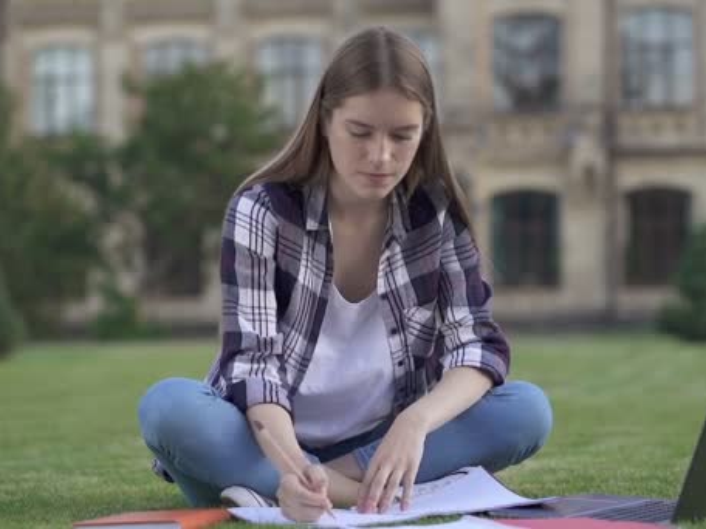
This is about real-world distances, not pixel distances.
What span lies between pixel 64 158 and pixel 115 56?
14.8 feet

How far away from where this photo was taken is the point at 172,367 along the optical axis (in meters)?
18.1

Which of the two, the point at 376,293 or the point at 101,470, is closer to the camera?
the point at 376,293

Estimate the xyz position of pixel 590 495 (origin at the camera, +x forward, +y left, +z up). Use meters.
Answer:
(5.23, -0.77, -0.75)

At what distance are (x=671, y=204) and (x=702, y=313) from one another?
20.1 feet

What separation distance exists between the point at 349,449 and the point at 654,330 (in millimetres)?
26701

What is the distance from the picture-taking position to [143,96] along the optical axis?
3129 cm

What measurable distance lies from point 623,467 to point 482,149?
25866mm

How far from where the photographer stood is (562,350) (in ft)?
73.2

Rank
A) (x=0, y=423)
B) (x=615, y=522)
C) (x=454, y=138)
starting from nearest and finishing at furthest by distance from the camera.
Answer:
(x=615, y=522), (x=0, y=423), (x=454, y=138)

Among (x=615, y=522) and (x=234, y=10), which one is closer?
(x=615, y=522)

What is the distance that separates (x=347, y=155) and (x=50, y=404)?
28.6ft

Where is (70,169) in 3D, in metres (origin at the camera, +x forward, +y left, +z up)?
(31.45, 5.45, 1.84)

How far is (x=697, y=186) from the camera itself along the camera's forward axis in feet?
106

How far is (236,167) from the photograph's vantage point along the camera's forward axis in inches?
1209

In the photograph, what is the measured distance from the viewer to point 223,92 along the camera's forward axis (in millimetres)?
30621

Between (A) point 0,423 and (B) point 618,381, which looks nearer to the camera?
(A) point 0,423

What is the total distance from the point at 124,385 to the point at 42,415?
11.9 ft

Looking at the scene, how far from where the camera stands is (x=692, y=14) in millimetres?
32150

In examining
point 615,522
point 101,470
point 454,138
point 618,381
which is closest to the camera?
point 615,522

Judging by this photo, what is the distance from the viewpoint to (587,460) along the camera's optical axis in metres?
7.22

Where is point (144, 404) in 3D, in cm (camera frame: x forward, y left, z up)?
(488, 62, -42)

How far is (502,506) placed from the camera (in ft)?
15.7
